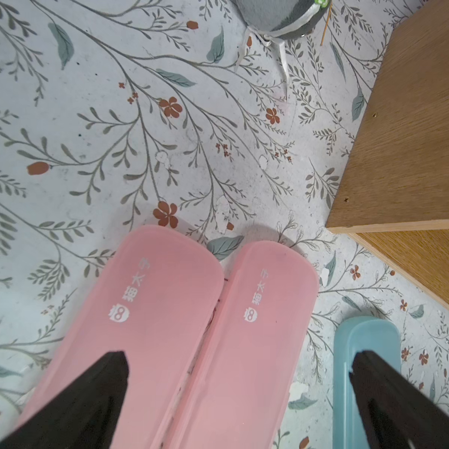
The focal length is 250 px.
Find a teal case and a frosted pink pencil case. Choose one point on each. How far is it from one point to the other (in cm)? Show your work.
Teal case: pixel (362, 332), depth ≈ 23.6 cm
Frosted pink pencil case: pixel (145, 314), depth ≈ 15.4 cm
Gap across the image ≈ 17.7 cm
Depth gap = 23.6 − 15.4 = 8.2 cm
Straight-line distance = √(gap across the image² + depth gap²) = √(17.7² + 8.2²) = 19.5 cm
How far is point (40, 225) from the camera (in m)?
0.150
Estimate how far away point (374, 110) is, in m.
0.260
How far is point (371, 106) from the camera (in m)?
0.267
